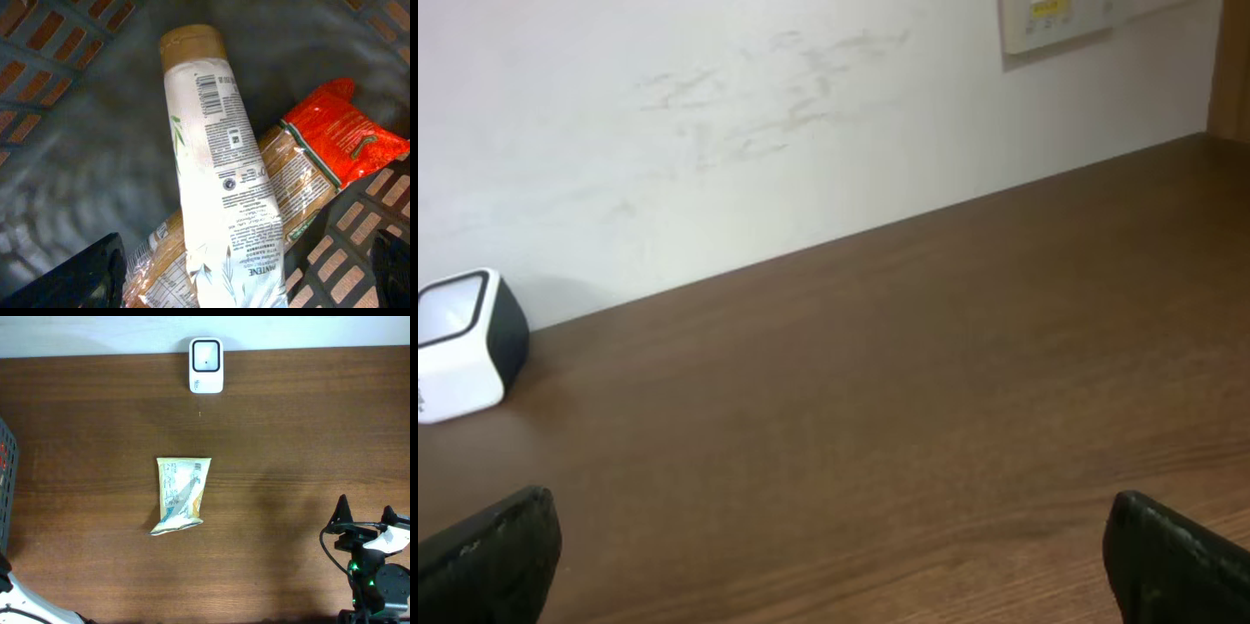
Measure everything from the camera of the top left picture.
the white tube at pixel (x=217, y=160) left or right of hand: left
fingertip approach offset of the white tube at pixel (x=217, y=160): 101 mm
